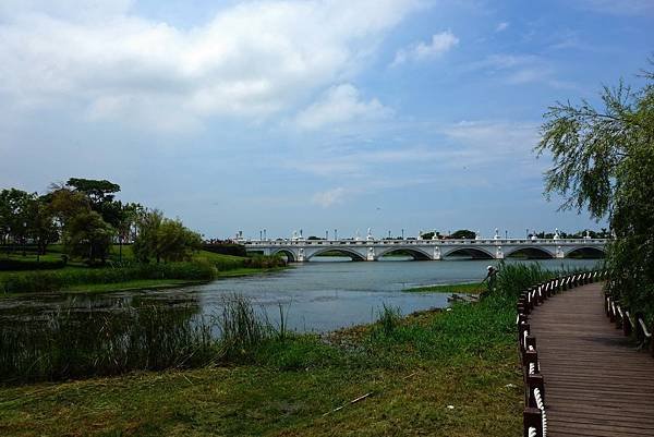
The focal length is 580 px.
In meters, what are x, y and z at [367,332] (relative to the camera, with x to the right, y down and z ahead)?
(1.25, 3.49, 17.72)

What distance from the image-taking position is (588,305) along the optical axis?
19984mm

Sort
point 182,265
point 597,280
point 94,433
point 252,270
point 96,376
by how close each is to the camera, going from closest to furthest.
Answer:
1. point 94,433
2. point 96,376
3. point 597,280
4. point 182,265
5. point 252,270

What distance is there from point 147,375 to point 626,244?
406 inches

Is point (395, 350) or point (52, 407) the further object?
point (395, 350)

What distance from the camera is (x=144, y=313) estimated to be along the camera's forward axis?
1453 centimetres

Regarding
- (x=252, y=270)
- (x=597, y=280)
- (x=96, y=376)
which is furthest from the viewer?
(x=252, y=270)

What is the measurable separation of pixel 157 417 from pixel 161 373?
3.63 metres

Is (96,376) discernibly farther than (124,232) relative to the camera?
No

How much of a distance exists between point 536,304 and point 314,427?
541 inches

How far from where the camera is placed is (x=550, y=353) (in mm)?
11602

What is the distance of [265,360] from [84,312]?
13342 millimetres

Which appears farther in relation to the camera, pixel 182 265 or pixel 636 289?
pixel 182 265

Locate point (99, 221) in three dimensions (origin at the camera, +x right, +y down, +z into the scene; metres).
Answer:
(-21.39, 0.31, 54.62)

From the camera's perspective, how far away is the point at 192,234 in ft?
206

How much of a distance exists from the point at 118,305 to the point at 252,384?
16893 mm

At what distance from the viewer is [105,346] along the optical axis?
13586 millimetres

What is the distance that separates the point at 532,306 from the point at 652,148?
9483 mm

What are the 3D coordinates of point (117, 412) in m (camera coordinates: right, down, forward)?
(-3.53, 3.26, 9.77)

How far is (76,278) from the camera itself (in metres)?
40.9

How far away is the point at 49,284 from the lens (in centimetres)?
3862

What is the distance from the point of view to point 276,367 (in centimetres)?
1292

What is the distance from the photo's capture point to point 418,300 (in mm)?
32344
